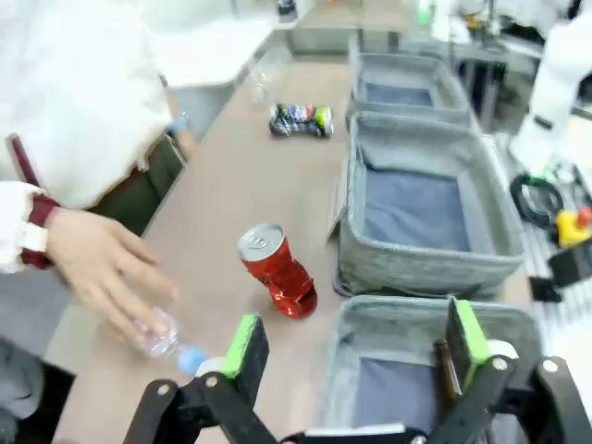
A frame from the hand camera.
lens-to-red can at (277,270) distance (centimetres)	33.3
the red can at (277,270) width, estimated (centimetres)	4.4
